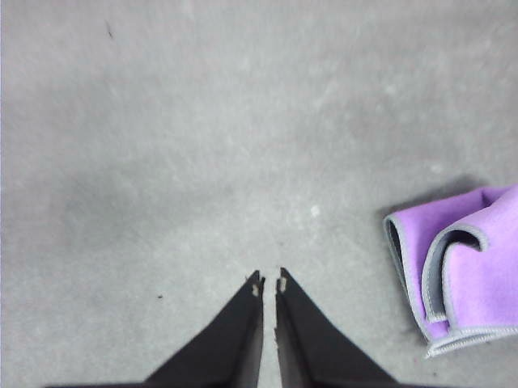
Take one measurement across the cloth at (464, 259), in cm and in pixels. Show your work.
Real size ≈ 12.8 cm
Endpoints: (449, 198), (486, 340)
Size in the image = sqrt((486 - 449)^2 + (340 - 198)^2) = 147 px
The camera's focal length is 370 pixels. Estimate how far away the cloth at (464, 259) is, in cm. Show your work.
Depth = focal length * real size / size in the image = 370 * 12.8 / 147 = 32.2 cm
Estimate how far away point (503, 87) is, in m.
0.385
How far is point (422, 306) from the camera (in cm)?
31.8
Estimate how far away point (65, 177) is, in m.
0.324
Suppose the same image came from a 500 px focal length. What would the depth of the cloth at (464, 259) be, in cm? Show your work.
Depth = focal length * real size / size in the image = 500 * 12.8 / 147 = 43.5 cm
